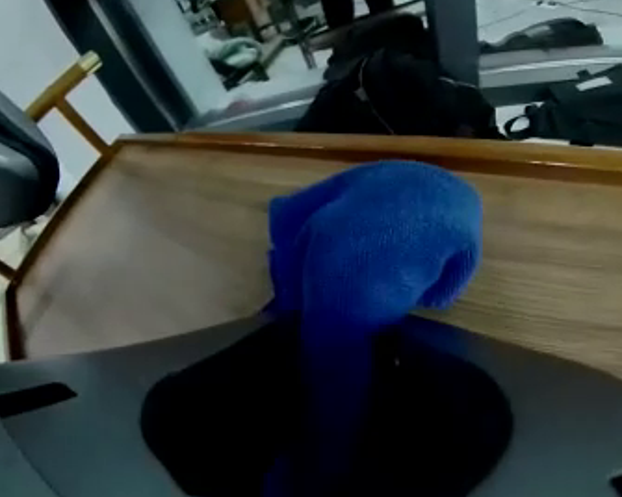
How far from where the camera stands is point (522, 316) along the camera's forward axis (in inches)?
3.60

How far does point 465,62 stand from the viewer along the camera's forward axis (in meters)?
0.388

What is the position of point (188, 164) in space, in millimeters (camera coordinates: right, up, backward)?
(-116, 75, -244)

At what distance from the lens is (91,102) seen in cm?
62.0

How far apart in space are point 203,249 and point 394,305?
5.36 inches

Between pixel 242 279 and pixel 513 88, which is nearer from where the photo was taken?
pixel 242 279

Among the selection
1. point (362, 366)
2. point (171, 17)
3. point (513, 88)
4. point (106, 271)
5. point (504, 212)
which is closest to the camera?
point (362, 366)

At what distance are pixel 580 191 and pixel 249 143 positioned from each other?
209 mm

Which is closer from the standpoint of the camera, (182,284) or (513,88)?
(182,284)

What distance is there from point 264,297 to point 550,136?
575 mm

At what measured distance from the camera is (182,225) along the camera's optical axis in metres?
0.203

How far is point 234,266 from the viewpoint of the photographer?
164 millimetres

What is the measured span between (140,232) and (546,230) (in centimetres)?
27.8

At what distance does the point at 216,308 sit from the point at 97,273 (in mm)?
156

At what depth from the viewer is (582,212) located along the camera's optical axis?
0.301 ft

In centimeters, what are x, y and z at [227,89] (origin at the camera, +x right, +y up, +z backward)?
(-39.6, 70.4, -111.5)

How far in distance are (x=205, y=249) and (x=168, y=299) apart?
0.040 m

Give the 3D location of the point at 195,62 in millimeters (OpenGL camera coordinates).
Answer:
(-477, 713, -910)

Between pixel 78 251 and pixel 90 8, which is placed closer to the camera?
pixel 78 251

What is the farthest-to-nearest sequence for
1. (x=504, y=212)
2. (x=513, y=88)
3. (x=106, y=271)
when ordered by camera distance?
(x=513, y=88)
(x=106, y=271)
(x=504, y=212)

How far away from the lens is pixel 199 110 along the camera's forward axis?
967 mm

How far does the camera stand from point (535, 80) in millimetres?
412

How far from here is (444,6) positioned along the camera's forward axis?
0.314 meters
